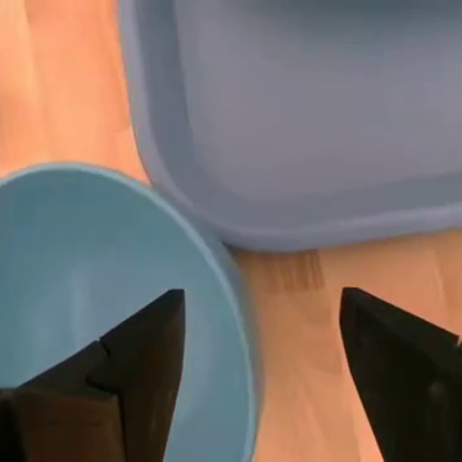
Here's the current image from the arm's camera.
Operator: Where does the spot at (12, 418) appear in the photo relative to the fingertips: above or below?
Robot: below
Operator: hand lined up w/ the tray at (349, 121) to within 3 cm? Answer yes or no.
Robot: no
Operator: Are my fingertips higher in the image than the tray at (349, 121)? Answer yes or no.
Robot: no
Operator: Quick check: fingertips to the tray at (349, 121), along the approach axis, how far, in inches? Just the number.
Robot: 3.4
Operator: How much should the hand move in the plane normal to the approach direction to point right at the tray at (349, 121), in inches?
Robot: right by 1.7, up by 1.5
